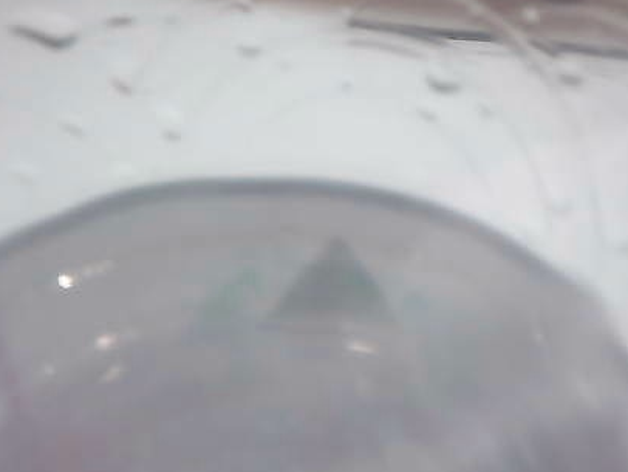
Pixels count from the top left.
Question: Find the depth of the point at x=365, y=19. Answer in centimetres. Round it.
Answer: Maybe 47 cm.

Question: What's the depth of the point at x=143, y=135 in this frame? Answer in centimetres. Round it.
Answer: The point at x=143, y=135 sits about 36 cm away.

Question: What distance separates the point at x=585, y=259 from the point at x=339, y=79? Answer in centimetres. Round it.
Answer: It comes to 19 cm.

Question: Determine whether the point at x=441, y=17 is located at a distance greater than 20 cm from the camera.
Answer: Yes

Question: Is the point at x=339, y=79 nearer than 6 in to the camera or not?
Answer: No

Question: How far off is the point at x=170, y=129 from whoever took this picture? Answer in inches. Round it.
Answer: Its depth is about 14 in.

